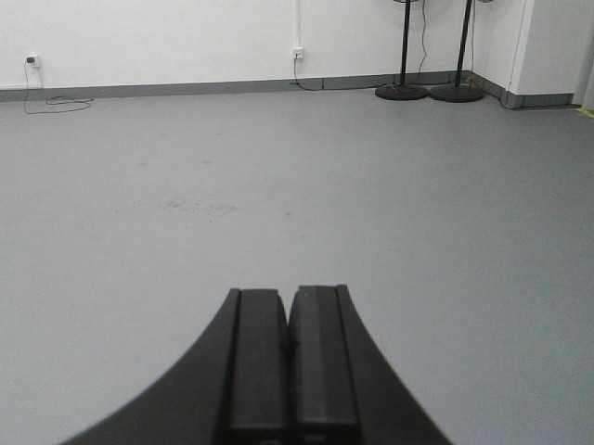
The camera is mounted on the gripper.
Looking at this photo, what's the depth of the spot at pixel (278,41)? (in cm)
It's about 357.2 centimetres away.
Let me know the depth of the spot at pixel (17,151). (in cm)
The depth is 272.2 centimetres.
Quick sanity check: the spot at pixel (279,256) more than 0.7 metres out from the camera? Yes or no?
Yes.
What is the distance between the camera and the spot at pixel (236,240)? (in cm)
Around 177.4 centimetres.
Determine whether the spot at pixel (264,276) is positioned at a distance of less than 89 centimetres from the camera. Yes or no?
No.
